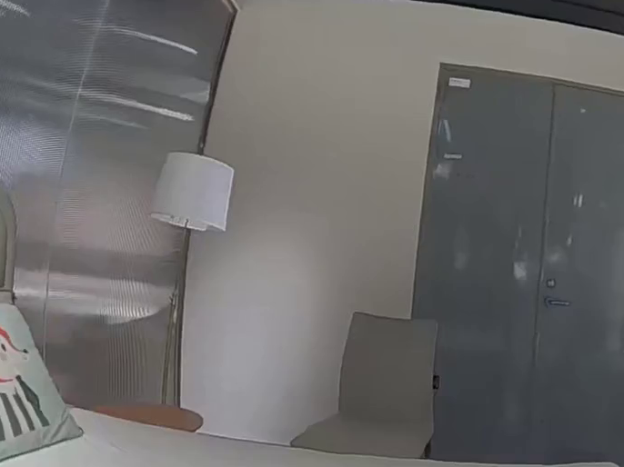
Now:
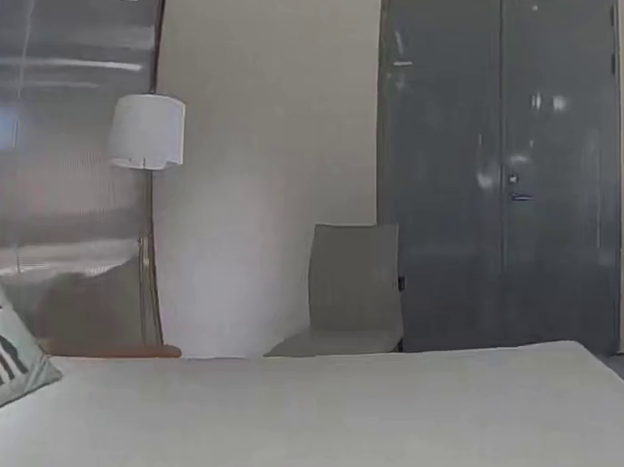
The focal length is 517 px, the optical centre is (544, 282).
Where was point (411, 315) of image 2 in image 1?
[441, 415]
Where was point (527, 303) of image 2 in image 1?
[553, 407]
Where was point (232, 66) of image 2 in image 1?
[283, 136]
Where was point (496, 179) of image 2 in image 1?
[531, 274]
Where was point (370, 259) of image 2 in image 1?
[407, 355]
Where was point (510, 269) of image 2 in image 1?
[540, 372]
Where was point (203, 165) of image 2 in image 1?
[244, 232]
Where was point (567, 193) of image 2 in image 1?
[603, 301]
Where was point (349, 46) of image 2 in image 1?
[401, 132]
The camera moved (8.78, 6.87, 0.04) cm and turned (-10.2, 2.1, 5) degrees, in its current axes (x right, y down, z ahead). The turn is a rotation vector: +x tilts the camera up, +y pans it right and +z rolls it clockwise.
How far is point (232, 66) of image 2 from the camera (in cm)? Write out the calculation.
Match in image 1: (283, 136)
Lens distortion: too large to triangulate
Depth: about 244.4 cm
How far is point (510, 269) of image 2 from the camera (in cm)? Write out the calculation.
Match in image 1: (540, 372)
Lens distortion: small
Corrected for the turn = (540, 372) rotated by (10.2, -2.1, -5) degrees = (525, 280)
Disparity in x = 525 - 510 = 15 px
Pixels from centre = 525 - 544 = -19 px
Depth = (focal length * move right - pixels from centre * move ahead) / disparity = (517 * 8.78 - (-19) * 0.04) / 15 = (4539.26 - (-0.76)) / 15 = 4540.02 / 15 = 302.7 cm
